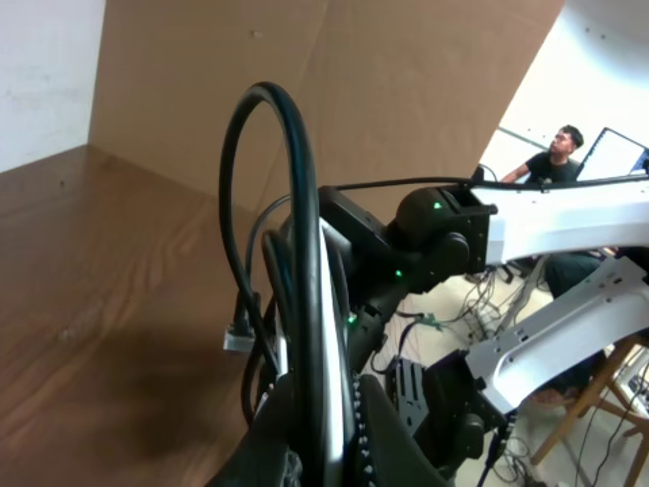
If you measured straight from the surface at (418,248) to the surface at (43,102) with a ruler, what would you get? 30.8 in
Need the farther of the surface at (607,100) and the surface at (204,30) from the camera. the surface at (607,100)
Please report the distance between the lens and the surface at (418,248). 14.3 in
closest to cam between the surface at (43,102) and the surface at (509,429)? the surface at (509,429)
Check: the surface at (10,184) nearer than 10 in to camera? no
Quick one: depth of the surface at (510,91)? 33.9 in
